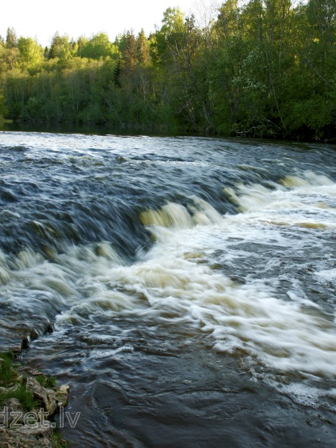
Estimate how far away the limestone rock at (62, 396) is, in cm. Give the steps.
Edges: (63, 384), (63, 407)
Real span ≈ 17.5 cm
Span in the image = 407 - 384 = 23 px
Focal length ≈ 420 px
Depth = focal length * real span / span in the image = 420 * 17.5 / 23 = 319.6 cm
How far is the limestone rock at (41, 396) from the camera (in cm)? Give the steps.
Edges: (26, 376), (56, 409)
Real span ≈ 31.7 cm
Span in the image = sqrt((56 - 26)^2 + (409 - 376)^2) = 45 px
Depth = focal length * real span / span in the image = 420 * 31.7 / 45 = 295.9 cm
